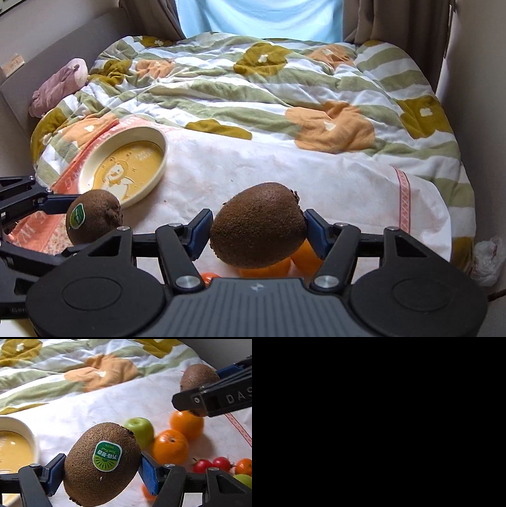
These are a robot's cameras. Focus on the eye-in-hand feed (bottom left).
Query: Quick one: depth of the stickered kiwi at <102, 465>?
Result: Looks like 4.8 in.
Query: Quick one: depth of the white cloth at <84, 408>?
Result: Looks like 15.8 in.
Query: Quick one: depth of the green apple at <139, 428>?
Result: Looks like 11.8 in.
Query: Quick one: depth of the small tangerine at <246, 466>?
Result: Looks like 9.8 in.
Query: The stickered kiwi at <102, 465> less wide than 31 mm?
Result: Nope
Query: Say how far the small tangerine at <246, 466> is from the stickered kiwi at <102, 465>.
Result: Somewhere around 10.5 in.
